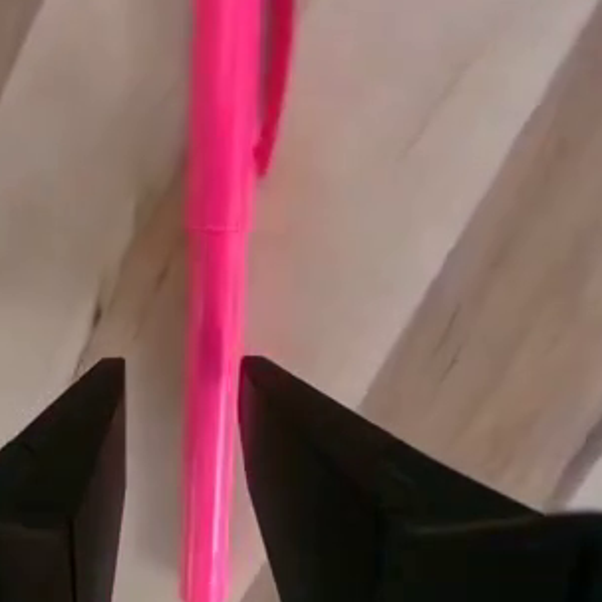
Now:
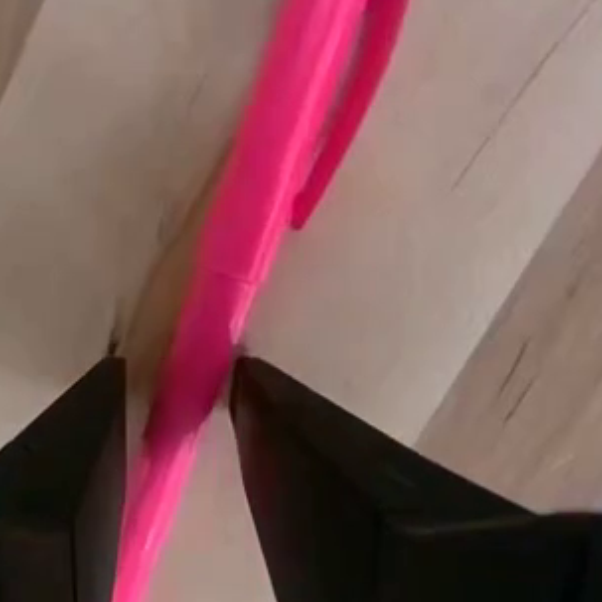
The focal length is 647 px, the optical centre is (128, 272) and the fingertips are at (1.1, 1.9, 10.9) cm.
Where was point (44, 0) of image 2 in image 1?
[38, 14]
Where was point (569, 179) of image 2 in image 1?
[490, 166]
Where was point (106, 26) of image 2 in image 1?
[90, 35]
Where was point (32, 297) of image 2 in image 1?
[27, 272]
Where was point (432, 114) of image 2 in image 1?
[370, 108]
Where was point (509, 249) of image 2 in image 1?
[441, 226]
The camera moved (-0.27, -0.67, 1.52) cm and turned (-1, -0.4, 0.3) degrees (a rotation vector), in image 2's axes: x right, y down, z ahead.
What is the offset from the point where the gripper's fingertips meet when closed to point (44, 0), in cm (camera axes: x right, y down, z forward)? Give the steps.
In image 1: (38, 14)
Lens distortion: small
Corrected for the turn = (38, 14) rotated by (1, 0.4, -0.3) degrees = (41, 2)
Shift in x = 41 - 44 = -3 px, too small to triangulate
Estimated depth ≈ 10.3 cm
Right of the camera = (x - centre x) * depth / focal length = (44 - 128) * 10.3 / 647 = -1.3 cm
Down from the camera = (y - centre y) * depth / focal length = (0 - 272) * 10.3 / 647 = -4.3 cm
Offset = (right, down, depth) - fingertips = (-1.3, -4.3, 10.3) - (1.1, 1.9, 10.9) = (-2.4, -6.2, -0.6) cm
Between the fingers? no
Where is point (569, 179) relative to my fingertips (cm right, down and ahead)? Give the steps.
In image 1: (490, 166)
Lens distortion: small
Corrected for the turn = (490, 166) rotated by (1, 0.4, -0.3) degrees = (496, 152)
Shift in x = 496 - 569 = -73 px
Pixels from centre = 496 - 128 = 368 px
Depth = (focal length * move right - pixels from centre * move ahead) / shift = (647 * (-0.27) - 368 * 1.52) / (-73) = (-174.69 - 559.36) / (-73) = -734.05 / (-73) = 10.1 cm
Right of the camera = (x - centre x) * depth / focal length = (569 - 128) * 10.1 / 647 = 6.9 cm
Down from the camera = (y - centre y) * depth / focal length = (179 - 272) * 10.1 / 647 = -1.5 cm
Offset = (right, down, depth) - fingertips = (6.9, -1.5, 10.1) - (1.1, 1.9, 10.9) = (5.8, -3.4, -0.8) cm
Between the fingers? no
